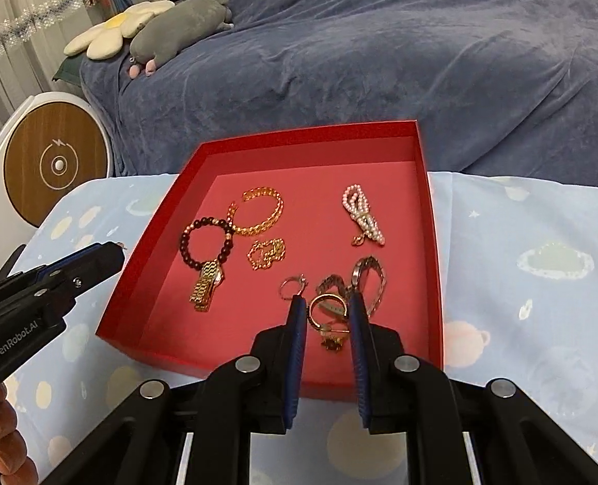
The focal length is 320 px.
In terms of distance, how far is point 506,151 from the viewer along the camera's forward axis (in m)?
0.588

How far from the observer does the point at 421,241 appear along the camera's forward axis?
0.243 meters

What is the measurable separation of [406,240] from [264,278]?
121 millimetres

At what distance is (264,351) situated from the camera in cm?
9.0

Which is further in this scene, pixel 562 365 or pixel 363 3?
pixel 363 3

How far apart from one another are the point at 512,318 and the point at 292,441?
0.166 metres

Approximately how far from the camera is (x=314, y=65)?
0.666 meters

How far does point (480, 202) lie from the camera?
0.804 feet

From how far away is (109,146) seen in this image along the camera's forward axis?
103.7 centimetres

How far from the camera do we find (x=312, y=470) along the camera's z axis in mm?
159

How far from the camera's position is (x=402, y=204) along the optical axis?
274 millimetres

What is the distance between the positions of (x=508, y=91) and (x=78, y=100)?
1.337 meters

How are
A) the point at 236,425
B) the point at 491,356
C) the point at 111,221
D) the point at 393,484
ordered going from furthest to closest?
the point at 111,221
the point at 491,356
the point at 393,484
the point at 236,425

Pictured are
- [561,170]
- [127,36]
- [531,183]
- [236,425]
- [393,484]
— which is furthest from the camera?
[127,36]

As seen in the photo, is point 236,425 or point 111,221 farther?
point 111,221

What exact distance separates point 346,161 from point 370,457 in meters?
0.275

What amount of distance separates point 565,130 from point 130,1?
6.345ft

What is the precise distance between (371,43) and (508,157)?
41.2cm

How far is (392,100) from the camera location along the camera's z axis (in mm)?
642

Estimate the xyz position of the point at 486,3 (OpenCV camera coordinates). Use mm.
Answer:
(544, -707, 617)

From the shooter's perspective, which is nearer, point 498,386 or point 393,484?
point 498,386

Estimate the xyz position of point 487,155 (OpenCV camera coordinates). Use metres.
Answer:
(0.426, -0.194, 0.612)

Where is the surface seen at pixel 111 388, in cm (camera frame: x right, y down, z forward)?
(-16.8, 13.1, 22.5)
